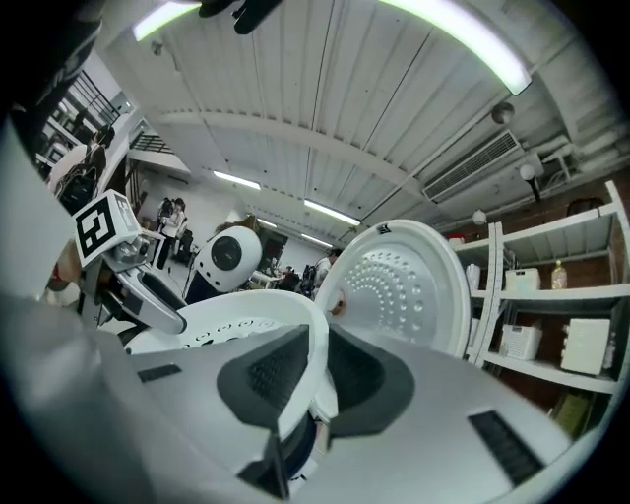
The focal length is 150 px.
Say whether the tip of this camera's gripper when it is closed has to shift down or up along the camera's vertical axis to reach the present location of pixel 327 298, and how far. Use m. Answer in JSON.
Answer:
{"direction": "down", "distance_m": 0.035}

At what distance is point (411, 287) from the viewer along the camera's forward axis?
0.134 meters

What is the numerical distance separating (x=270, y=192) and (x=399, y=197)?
10.167 feet

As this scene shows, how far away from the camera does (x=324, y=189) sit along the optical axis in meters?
2.845

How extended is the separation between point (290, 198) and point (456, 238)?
11.548ft

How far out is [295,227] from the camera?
16.973 feet

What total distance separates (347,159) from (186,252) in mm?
4915

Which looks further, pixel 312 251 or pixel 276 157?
pixel 312 251

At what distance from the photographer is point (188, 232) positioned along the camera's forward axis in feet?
11.560

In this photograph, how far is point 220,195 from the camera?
174.20 inches

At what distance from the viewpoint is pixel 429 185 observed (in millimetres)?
1492

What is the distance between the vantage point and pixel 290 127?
1.569m

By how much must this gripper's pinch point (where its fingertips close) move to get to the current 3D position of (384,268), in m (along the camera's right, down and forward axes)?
(0.091, -0.035, 0.076)

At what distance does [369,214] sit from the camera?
306.5cm

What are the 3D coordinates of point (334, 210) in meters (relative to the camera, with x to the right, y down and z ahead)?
(0.287, -0.842, 2.758)

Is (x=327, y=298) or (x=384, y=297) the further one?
(x=327, y=298)

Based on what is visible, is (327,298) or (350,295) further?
(327,298)

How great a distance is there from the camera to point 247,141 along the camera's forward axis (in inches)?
80.98

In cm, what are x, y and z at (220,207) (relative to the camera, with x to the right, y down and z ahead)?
(-337.1, -161.0, 441.1)

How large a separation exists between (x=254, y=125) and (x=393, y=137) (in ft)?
5.798

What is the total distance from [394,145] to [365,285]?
6.441ft

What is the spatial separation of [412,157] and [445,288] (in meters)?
2.080

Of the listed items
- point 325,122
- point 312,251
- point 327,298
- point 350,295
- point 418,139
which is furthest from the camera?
point 312,251

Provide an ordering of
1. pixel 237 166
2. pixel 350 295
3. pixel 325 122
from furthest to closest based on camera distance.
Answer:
1. pixel 237 166
2. pixel 325 122
3. pixel 350 295

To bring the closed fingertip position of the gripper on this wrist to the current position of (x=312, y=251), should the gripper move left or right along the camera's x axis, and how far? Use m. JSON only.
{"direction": "left", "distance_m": 0.252}

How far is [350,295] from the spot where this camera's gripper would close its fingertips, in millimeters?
137

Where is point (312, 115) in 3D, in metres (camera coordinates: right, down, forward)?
(-0.078, -1.649, 1.391)
